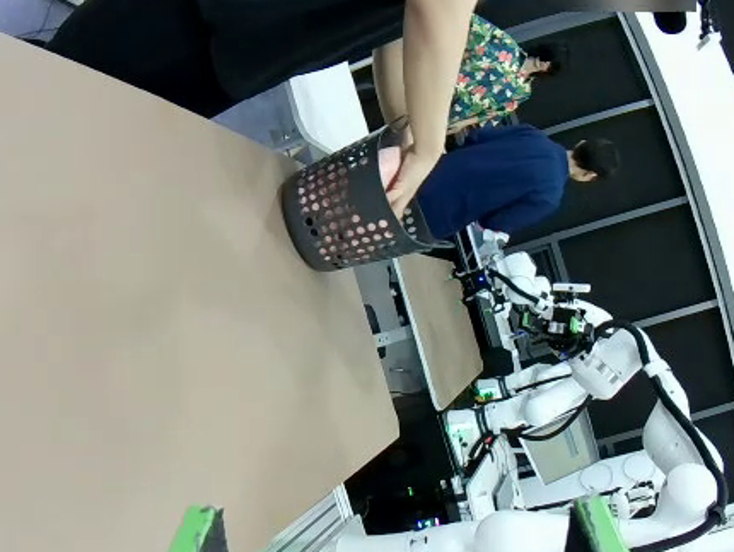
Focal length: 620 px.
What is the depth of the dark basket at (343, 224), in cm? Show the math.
Physical size: about 19.9 cm
Opposite edges: (329, 156), (379, 259)
Size in the image = sqrt((379 - 329)^2 + (259 - 156)^2) = 114 px
Distance from the camera = focal length * physical size / size in the image = 620 * 19.9 / 114 = 108.2 cm
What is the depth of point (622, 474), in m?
2.99
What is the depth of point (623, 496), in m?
2.95
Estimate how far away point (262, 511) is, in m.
0.73
